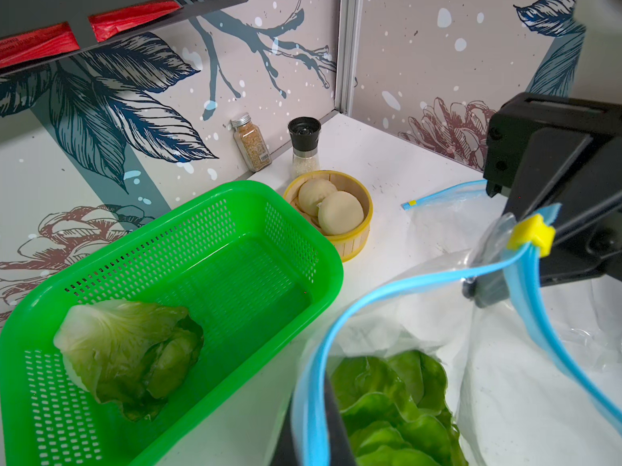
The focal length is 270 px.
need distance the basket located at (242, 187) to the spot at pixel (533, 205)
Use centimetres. 40.9 cm
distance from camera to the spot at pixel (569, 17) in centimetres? 45.7 cm
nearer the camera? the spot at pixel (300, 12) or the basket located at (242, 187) the basket located at (242, 187)
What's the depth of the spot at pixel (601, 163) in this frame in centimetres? 10.6 cm
